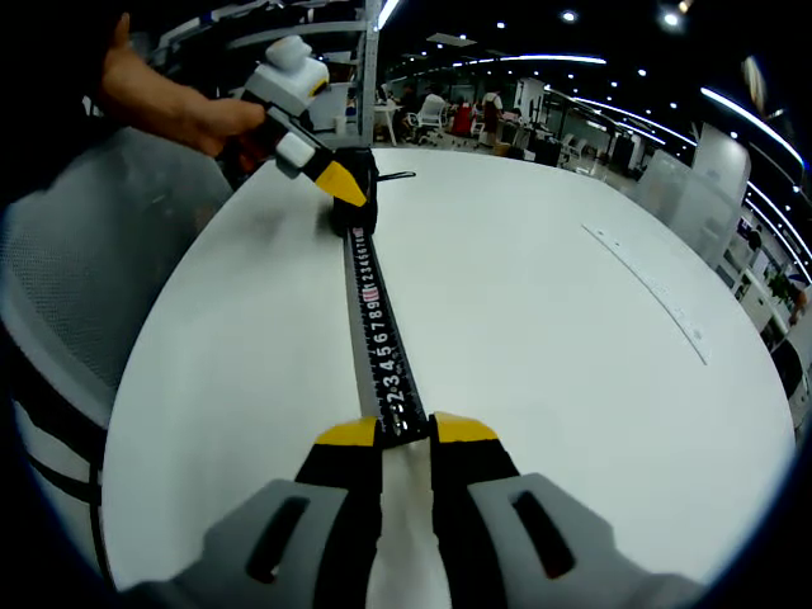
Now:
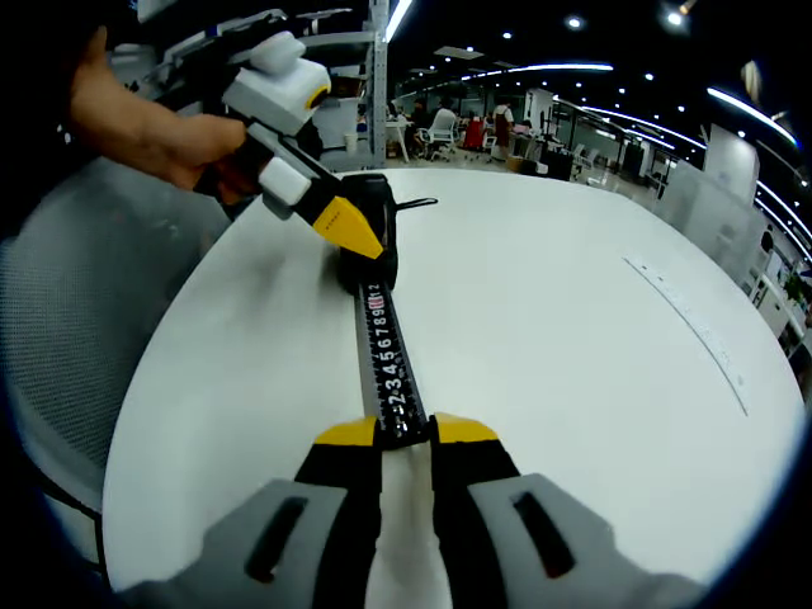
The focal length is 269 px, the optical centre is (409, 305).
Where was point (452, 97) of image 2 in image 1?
[442, 83]
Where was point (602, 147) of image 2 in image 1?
[591, 138]
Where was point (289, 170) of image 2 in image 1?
[300, 142]
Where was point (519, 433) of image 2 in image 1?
[467, 323]
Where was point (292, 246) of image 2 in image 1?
[291, 206]
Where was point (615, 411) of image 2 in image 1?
[554, 322]
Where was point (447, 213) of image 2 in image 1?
[423, 183]
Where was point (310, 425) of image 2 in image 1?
[308, 314]
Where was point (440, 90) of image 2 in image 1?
[431, 76]
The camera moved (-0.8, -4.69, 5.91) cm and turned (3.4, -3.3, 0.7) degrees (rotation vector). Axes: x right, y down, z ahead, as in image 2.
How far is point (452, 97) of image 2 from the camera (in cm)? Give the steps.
In image 1: (442, 83)
Lens distortion: too large to triangulate
Estimated depth ≈ 451.0 cm
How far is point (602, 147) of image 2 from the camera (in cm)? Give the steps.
In image 1: (591, 138)
Lens distortion: too large to triangulate
Estimated depth ≈ 370.6 cm
